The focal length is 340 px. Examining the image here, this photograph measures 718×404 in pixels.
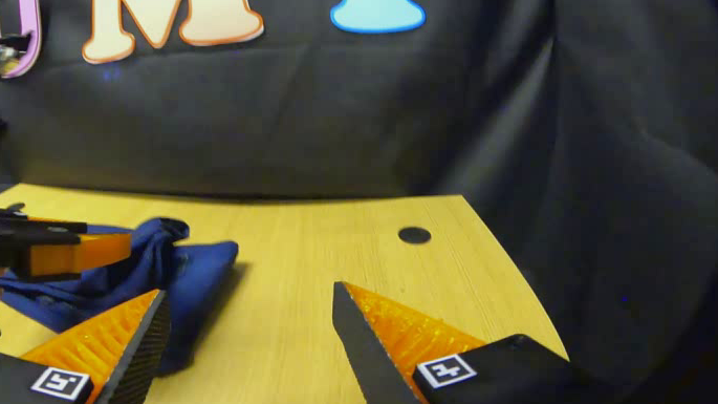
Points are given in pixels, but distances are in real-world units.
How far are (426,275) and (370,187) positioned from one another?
0.264 m

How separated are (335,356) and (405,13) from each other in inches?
22.90

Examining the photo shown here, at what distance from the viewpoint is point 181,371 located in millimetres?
282

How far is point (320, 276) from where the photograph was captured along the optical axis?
0.468 meters

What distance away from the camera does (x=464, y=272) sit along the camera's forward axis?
0.477 meters

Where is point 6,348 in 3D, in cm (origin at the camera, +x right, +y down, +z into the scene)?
(-38.2, 24.3, 19.9)

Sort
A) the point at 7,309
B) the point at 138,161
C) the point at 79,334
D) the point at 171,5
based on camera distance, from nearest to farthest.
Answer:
the point at 79,334 < the point at 7,309 < the point at 171,5 < the point at 138,161

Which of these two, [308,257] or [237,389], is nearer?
[237,389]

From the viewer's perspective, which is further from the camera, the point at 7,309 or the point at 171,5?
the point at 171,5

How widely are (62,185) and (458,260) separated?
0.934 m

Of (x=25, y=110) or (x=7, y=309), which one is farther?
(x=25, y=110)

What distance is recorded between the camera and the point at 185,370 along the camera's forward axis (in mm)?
284

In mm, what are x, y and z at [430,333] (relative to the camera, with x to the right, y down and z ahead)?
(30, 55, 116)

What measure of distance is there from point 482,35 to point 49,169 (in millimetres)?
1067

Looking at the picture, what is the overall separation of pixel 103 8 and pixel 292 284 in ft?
2.181

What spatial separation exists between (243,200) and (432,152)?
40.0 cm

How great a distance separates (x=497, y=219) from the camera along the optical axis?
739mm

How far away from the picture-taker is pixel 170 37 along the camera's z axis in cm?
46.0

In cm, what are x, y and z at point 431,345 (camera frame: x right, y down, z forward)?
(2.9, 5.7, 10.7)

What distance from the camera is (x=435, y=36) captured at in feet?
1.722

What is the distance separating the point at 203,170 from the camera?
0.620 metres

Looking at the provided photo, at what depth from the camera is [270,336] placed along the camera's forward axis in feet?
1.166

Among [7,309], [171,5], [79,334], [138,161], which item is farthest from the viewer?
[138,161]
